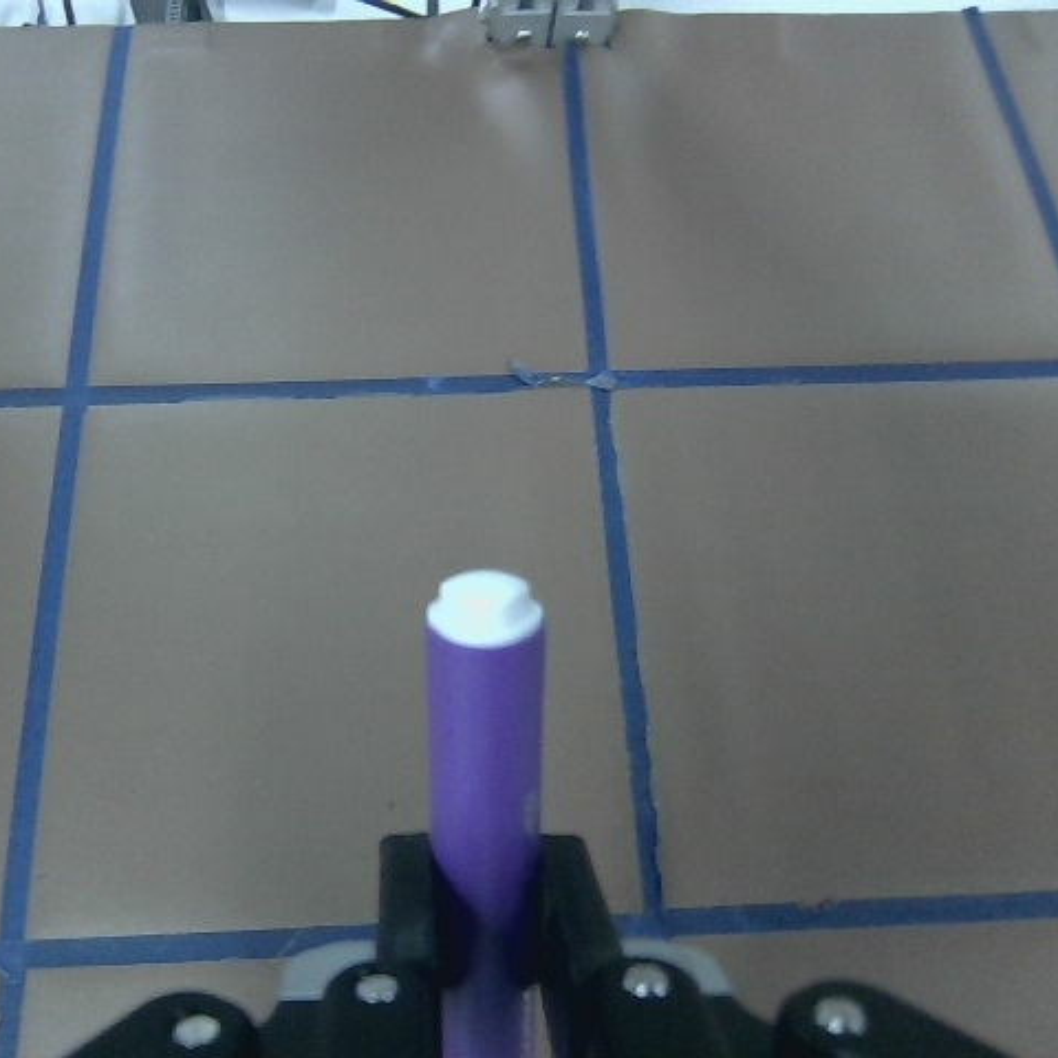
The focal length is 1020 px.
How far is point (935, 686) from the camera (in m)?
0.43
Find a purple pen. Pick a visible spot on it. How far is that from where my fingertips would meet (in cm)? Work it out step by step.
Where the fingertips would meet: at (482, 899), depth ≈ 16.0 cm
Purple pen: at (481, 618), depth ≈ 13.5 cm
Forward = object depth − fingertip depth = 13.5 − 16.0 = -2.5 cm
Right of the fingertips ≈ -0.2 cm
Down from the fingertips ≈ -4.6 cm
Distance = √(forward² + right² + down²) = √((-2.5)² + (-0.2)² + (-4.6)²) = 5.2 cm
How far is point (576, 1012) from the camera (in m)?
0.11
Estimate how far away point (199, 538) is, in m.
0.46
